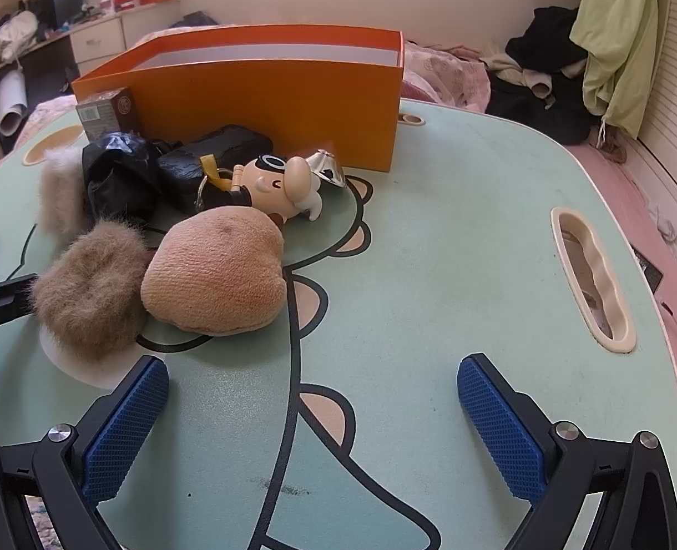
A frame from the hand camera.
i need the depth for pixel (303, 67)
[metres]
0.156 metres.

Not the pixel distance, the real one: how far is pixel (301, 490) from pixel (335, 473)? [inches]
0.5 inches.

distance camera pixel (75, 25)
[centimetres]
97.5 centimetres.

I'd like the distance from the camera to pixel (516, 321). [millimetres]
137 millimetres.

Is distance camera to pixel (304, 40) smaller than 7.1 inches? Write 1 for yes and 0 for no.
0

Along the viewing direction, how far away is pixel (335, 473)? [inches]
3.8 inches.

